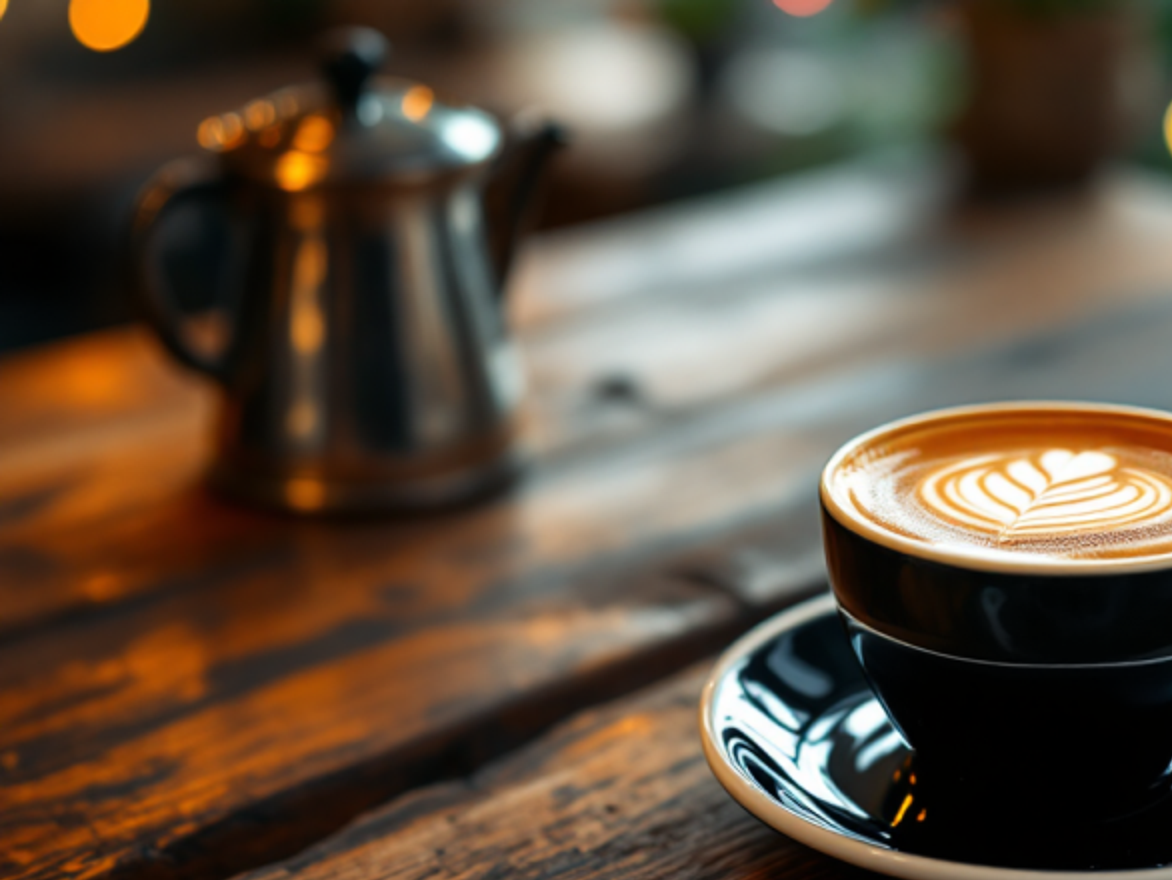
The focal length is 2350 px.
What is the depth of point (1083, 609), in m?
0.503
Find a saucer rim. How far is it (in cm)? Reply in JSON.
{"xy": [1047, 877], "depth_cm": 48.8}
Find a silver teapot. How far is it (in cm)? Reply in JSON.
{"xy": [357, 287], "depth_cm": 77.0}
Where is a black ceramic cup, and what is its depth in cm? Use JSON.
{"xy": [1079, 647], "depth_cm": 50.8}
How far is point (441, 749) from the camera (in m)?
0.625
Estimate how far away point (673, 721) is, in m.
0.623
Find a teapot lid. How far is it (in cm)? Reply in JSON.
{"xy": [351, 125], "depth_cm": 77.1}
